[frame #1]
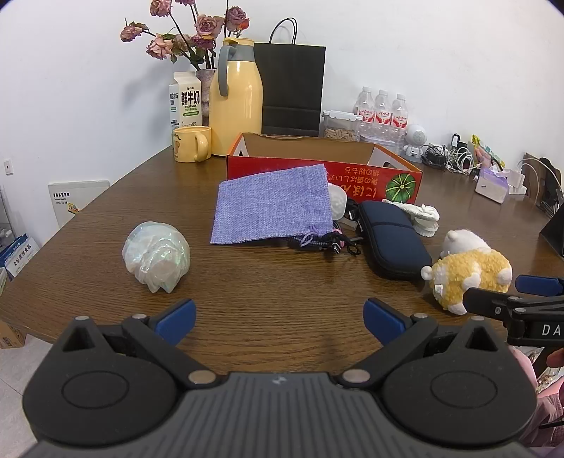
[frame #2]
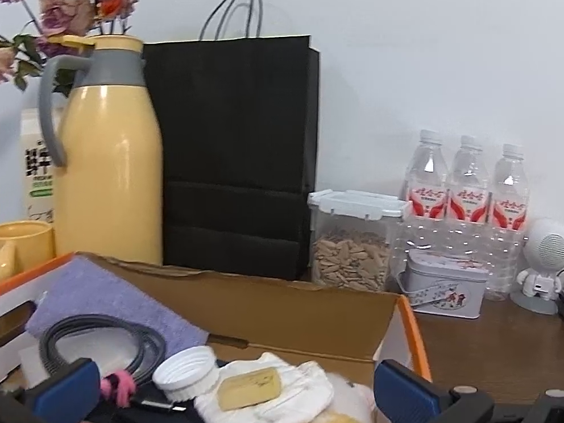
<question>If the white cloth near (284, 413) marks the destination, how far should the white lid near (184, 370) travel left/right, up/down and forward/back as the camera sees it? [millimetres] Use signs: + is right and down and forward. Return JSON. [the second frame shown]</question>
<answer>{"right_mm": 56, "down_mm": 9, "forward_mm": -50}</answer>
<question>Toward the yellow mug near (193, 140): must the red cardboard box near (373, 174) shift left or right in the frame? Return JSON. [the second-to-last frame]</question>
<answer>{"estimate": "left"}</answer>
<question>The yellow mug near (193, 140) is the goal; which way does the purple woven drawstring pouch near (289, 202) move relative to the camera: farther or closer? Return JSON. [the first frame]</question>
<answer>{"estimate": "farther"}</answer>
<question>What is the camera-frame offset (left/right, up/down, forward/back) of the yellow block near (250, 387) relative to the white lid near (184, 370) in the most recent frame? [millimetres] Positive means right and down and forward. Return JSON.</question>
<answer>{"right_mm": 40, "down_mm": 1, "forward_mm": -32}</answer>
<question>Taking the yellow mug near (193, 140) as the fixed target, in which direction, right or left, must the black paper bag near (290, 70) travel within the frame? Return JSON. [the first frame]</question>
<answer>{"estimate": "left"}</answer>
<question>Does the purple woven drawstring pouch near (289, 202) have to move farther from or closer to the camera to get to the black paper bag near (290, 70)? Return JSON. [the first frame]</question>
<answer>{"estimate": "farther"}</answer>
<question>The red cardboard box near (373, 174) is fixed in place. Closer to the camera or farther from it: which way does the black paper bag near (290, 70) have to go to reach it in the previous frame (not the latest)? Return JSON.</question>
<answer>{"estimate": "closer"}</answer>
